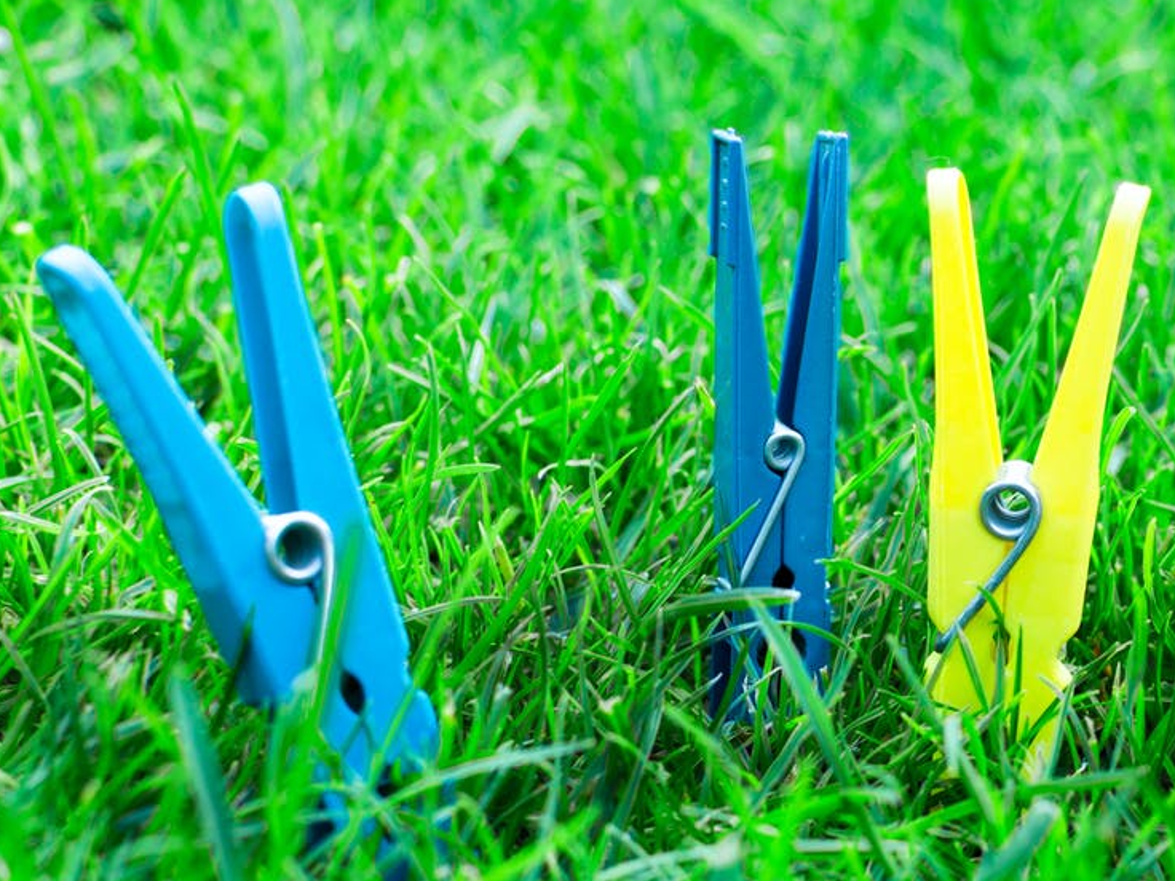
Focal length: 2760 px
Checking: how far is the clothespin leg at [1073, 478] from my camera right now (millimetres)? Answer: About 329 mm.
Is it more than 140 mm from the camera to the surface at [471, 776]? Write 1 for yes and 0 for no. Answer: 1
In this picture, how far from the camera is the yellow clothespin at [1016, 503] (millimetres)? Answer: I'd say 332 mm.
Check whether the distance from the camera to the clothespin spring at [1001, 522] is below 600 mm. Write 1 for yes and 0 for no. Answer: 1
